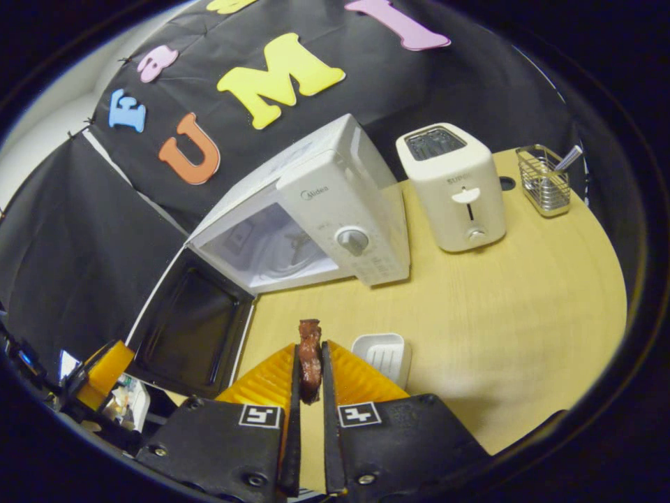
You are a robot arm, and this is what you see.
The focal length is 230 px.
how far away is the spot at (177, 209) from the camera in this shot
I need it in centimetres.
94.4 centimetres.
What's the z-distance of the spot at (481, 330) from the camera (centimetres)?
22.4 centimetres.
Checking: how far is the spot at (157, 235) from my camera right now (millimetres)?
925 millimetres.
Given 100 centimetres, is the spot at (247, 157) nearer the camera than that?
Yes.
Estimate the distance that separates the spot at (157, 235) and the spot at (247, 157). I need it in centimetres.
74.4 centimetres.
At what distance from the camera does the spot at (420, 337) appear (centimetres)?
26.9 centimetres.
